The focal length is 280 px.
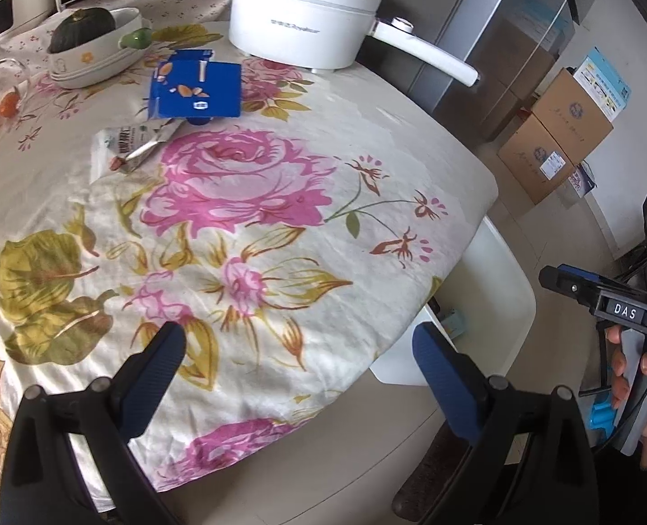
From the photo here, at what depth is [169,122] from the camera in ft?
0.681

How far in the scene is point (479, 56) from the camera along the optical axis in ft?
1.167

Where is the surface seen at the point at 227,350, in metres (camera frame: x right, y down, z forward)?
(-0.061, 0.058, 0.167)

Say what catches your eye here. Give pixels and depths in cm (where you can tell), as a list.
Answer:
- white wrapper (130,144): 19.0 cm
- white electric pot (306,18): 24.7 cm
- flowered tablecloth (243,253): 19.5 cm
- dark squash (82,27)
- flattened blue carton (196,89): 21.7 cm

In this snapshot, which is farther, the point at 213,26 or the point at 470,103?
the point at 470,103

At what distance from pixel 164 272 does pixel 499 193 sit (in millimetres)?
1146

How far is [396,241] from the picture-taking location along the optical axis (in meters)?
0.239

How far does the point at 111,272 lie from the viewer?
158 mm

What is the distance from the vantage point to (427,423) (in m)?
0.496

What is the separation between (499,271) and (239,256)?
41.0cm

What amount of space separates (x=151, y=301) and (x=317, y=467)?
1.427 feet

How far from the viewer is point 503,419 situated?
54mm

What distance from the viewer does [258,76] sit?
301 millimetres

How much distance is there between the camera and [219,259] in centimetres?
19.0

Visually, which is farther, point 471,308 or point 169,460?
point 471,308

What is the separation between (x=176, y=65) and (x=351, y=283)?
0.894 ft

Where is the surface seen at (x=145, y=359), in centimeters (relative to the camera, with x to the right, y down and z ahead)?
(-5.9, 3.4, 7.5)
